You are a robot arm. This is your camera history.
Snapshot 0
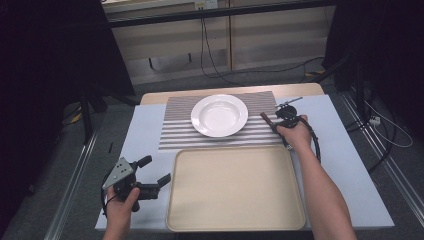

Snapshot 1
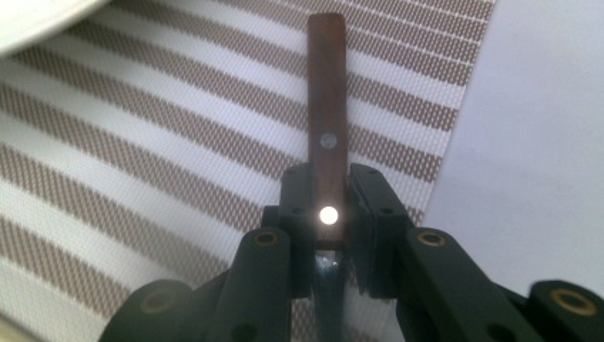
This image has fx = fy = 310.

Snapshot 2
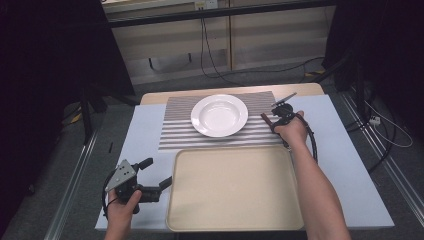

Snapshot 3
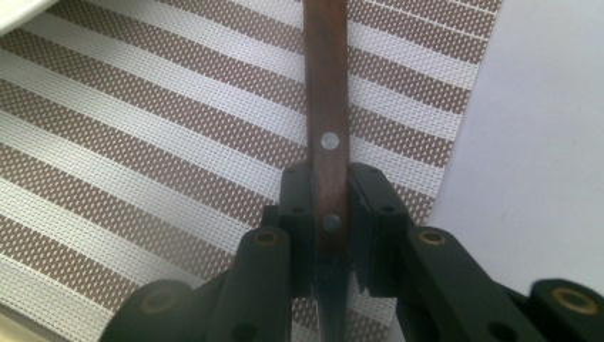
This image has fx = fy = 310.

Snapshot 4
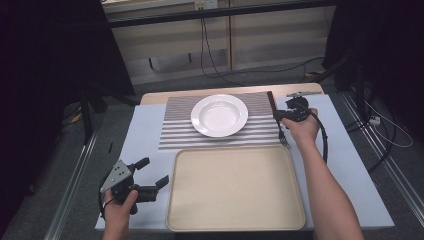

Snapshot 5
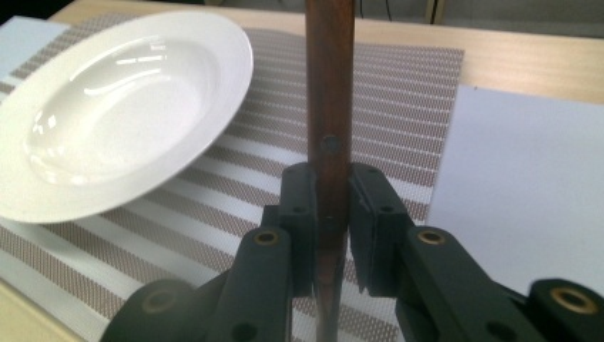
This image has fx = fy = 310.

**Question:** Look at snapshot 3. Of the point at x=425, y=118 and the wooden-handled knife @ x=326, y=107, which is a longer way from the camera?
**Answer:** the point at x=425, y=118

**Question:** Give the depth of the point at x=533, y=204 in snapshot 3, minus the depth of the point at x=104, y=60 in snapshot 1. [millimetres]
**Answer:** -32 mm

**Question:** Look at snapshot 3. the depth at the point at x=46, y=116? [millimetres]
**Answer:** 120 mm

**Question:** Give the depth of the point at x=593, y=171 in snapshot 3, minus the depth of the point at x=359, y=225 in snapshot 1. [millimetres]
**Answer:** 30 mm

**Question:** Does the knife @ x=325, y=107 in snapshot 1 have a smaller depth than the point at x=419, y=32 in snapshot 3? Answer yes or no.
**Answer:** yes

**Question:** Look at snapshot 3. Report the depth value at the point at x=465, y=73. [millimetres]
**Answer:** 118 mm

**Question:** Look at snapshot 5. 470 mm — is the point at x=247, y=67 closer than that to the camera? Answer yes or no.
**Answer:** yes

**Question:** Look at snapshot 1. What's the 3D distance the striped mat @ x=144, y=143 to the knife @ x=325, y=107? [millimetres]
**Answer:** 75 mm

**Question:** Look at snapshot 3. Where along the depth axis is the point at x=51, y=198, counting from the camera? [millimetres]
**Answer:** 113 mm

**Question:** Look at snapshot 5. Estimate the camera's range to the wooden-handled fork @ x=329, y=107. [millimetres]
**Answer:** 86 mm

